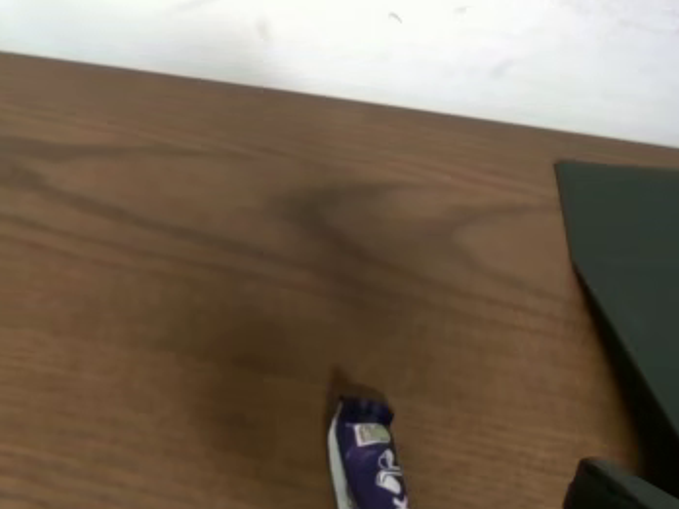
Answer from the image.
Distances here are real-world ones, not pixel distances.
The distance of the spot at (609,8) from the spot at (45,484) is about 43.5 centimeters.
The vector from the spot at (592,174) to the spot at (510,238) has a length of 8.2 centimeters.
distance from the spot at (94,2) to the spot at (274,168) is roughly 18.4 centimeters
